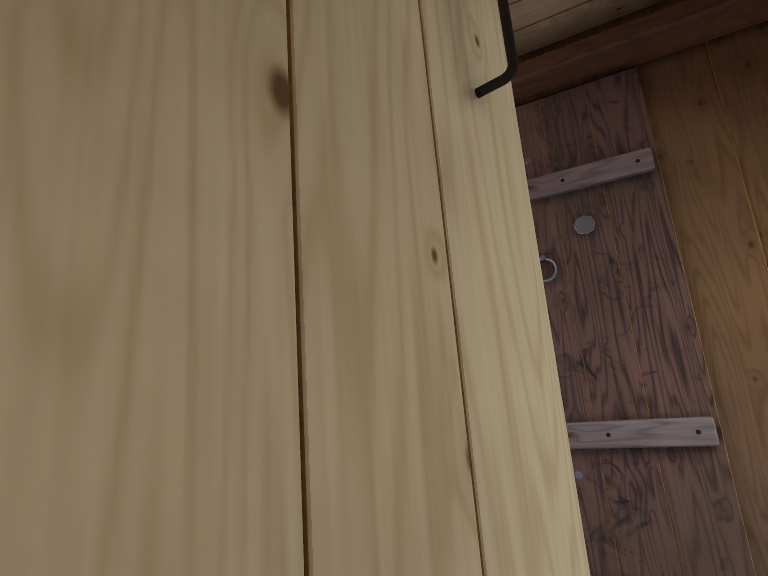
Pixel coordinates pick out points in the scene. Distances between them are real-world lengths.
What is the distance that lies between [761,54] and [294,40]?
1831mm

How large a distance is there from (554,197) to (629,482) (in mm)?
949

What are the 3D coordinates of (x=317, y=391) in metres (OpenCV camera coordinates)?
(-0.032, 0.050, 0.227)

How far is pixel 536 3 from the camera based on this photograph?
62.99 inches

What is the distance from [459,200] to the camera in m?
0.384

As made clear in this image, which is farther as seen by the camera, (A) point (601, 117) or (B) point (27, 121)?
(A) point (601, 117)

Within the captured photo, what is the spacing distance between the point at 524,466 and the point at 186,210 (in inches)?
12.56

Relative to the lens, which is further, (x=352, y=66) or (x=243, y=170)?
(x=352, y=66)

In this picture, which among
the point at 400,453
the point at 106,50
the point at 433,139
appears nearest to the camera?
the point at 106,50

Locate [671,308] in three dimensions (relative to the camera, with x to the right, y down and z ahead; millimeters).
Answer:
(882, 63, 1424)

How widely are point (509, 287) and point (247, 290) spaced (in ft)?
0.914

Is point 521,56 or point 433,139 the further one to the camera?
point 521,56

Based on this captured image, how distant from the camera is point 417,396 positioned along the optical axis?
286 mm

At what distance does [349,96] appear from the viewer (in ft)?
0.975

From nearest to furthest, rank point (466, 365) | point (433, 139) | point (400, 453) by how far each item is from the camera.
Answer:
point (400, 453)
point (466, 365)
point (433, 139)

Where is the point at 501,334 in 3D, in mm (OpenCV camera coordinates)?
(99, 39, 392)

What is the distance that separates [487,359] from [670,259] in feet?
4.469

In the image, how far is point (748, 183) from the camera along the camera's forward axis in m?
1.426

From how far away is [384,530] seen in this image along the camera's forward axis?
24.1 centimetres

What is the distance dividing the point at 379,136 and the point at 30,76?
0.197 meters

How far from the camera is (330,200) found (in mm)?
263

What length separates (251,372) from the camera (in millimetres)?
201

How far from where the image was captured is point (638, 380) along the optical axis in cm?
143.1
